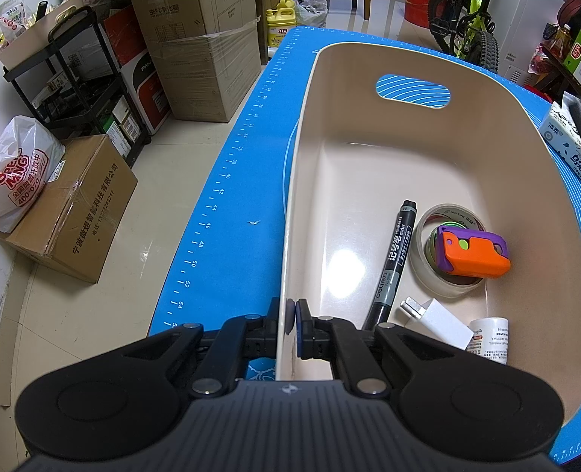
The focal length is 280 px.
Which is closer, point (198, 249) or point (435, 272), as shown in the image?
point (435, 272)

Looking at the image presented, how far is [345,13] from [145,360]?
2.261m

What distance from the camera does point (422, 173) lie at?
0.280 metres

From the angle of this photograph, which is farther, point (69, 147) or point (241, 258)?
point (69, 147)

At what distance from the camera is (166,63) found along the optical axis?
742mm

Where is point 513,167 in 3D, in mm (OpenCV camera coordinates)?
(209, -65, 196)

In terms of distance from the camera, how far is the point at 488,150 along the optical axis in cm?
23.4

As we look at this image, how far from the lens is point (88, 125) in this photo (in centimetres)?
67.4

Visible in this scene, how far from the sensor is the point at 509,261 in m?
0.186

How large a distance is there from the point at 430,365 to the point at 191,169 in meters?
0.926

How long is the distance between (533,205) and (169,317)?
0.327 m

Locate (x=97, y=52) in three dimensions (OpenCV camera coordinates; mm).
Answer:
(-591, -563, 567)

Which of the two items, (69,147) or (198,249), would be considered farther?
(69,147)

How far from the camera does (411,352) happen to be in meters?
0.067

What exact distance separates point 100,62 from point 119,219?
52.6cm

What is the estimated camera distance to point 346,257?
0.789 ft

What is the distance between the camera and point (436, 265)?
0.209 meters

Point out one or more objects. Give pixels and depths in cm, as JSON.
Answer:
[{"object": "white charger plug", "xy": [440, 323], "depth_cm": 17.5}, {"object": "small white bottle", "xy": [491, 339], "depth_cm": 16.8}, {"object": "blue mat", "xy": [229, 202], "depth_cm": 26.9}, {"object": "black marker", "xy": [393, 262], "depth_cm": 22.1}, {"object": "beige bin", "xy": [364, 115], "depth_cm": 26.8}, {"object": "orange-and-purple toy", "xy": [474, 255], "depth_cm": 19.0}]
